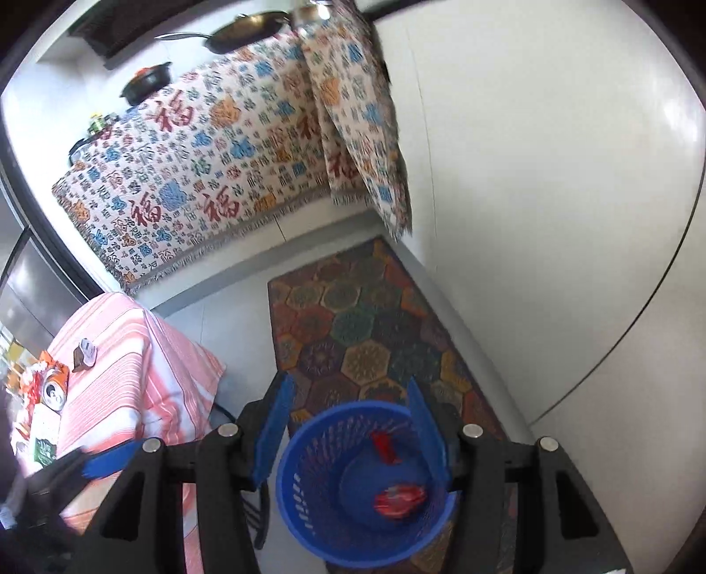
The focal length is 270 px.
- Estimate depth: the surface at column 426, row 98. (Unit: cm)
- The camera is 31.3 cm from the surface at column 426, row 98.
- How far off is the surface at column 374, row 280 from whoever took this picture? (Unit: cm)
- Close to 84.4 cm.
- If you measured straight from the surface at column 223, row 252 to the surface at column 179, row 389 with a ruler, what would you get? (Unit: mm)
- Somewhere around 625 mm.
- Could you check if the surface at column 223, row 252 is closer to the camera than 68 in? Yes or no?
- yes
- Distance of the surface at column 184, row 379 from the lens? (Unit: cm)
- Approximately 39.3 cm.
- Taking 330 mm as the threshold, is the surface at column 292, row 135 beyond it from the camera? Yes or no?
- yes
